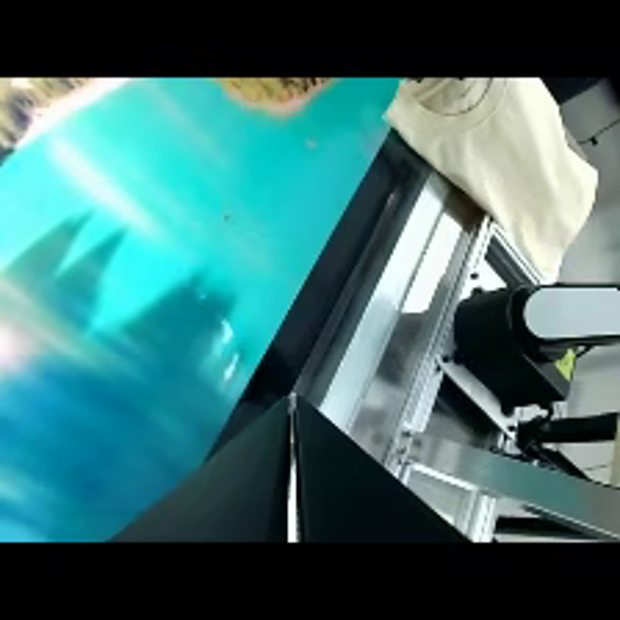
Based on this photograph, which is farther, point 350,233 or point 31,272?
point 350,233

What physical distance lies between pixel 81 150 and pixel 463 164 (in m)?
0.475

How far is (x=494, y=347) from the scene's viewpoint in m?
0.700

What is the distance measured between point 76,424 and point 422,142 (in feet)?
1.737

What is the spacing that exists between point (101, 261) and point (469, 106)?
50.2 cm

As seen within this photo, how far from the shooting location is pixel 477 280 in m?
0.796

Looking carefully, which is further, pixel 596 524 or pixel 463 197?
pixel 463 197

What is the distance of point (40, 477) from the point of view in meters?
0.472

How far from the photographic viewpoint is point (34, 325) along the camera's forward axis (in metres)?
0.496

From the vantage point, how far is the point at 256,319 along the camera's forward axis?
62.5 centimetres

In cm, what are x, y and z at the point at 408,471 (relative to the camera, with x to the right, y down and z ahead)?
(11.6, 14.7, 64.0)

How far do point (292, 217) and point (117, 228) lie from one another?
0.195 m

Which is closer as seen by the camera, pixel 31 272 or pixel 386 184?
pixel 31 272

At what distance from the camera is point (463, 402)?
29.79 inches

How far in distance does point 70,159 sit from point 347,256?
1.002 feet

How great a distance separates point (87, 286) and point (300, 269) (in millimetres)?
226

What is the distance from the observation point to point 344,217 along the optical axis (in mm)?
729

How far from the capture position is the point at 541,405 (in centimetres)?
76.7

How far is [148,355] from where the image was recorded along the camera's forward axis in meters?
0.547

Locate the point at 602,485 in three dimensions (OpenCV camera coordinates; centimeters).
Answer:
(22.5, 11.9, 47.5)

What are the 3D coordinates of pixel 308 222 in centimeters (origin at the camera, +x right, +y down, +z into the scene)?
(2.2, -10.1, 69.5)
